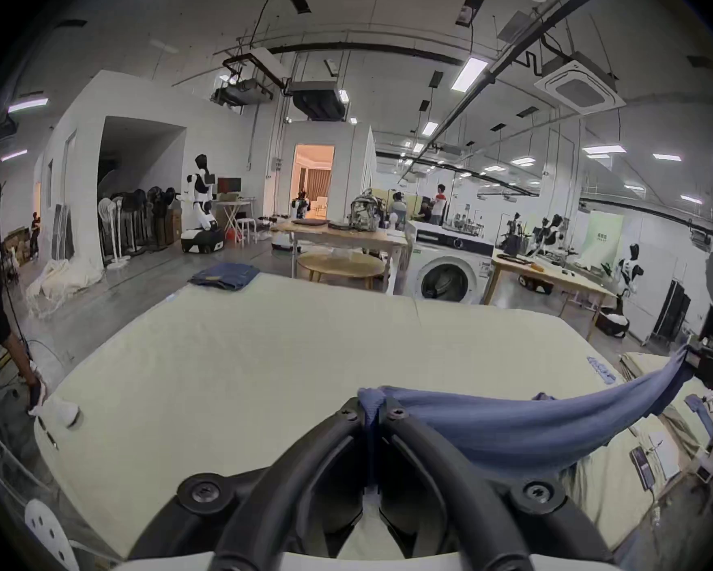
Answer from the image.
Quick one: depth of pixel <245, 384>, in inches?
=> 17.8 in
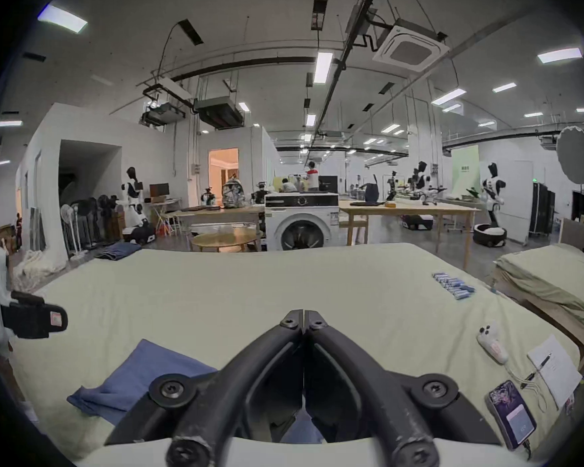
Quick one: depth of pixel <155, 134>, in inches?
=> 172.6 in
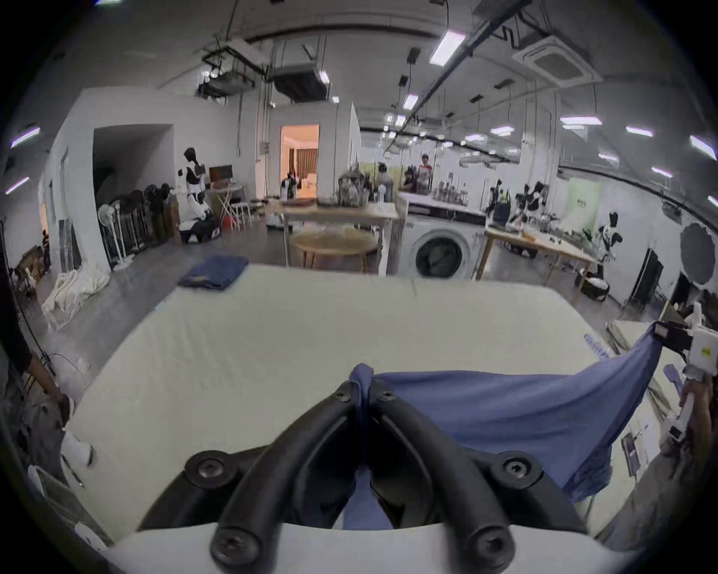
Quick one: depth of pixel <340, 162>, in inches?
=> 207.2 in
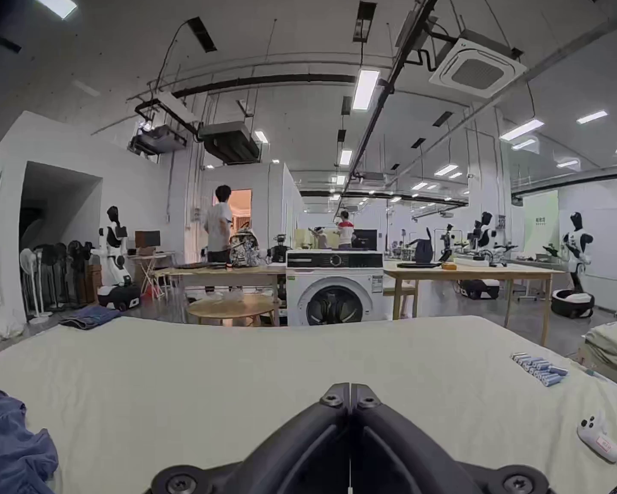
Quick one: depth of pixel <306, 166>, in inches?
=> 358.7 in
